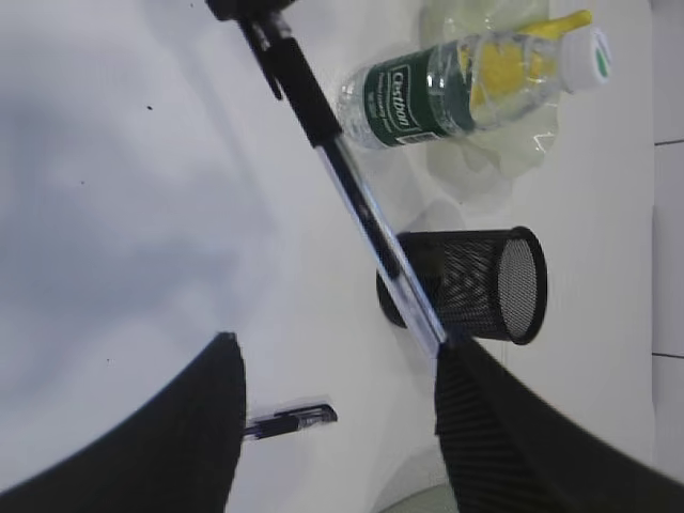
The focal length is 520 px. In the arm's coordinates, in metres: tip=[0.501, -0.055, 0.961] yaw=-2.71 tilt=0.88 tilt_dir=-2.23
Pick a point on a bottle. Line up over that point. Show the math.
Bottle: at (428, 90)
Where the gripper would land: (39, 275)
Error right in the image ≈ 0.206 m
Error up in the image ≈ 0.105 m
Image right, in the arm's axes = (cos(yaw), sin(yaw)) = (cos(-2.71), sin(-2.71)) = (-0.908, -0.418)
Image up, in the arm's axes = (-sin(yaw), cos(yaw)) = (0.418, -0.908)
Move = error right × image right + error up × image up = 0.206 × (-0.908, -0.418) + 0.105 × (0.418, -0.908) = (-0.143, -0.181) m
Goal = tip + move = (0.501, -0.055) + (-0.143, -0.181) = (0.358, -0.236) m
Length of the move = √((-0.143)² + (-0.181)²) = 0.231 m
Lined up already (within 0.02 m)? 0.231 ≥ 0.02, so no
